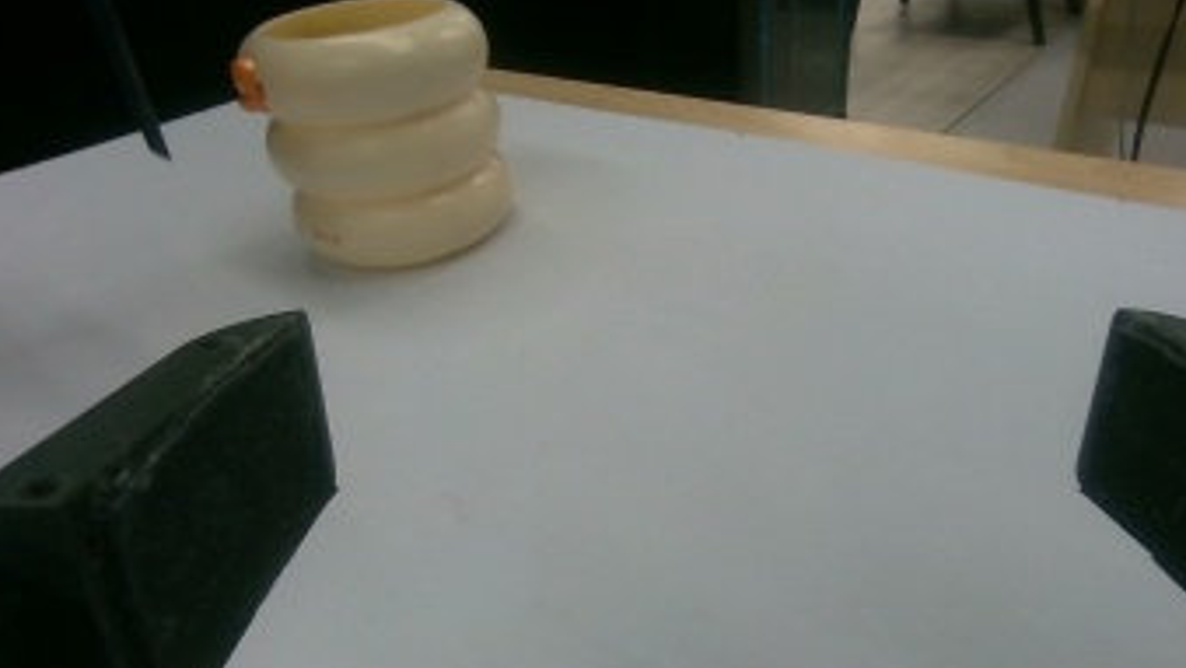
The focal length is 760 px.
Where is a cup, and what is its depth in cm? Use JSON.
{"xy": [390, 131], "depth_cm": 30.5}
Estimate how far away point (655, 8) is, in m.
1.43
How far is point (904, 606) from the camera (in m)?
0.18
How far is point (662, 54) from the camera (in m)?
1.48
